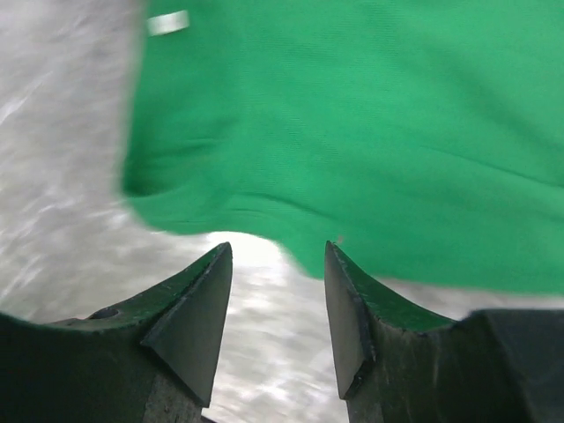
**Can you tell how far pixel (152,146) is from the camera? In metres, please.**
0.271 m

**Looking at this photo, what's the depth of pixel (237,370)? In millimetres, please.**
282 mm

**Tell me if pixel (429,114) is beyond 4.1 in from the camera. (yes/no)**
yes

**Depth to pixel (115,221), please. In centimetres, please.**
28.5 cm

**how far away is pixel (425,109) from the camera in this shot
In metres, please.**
0.243 m

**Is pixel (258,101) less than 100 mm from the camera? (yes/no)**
no

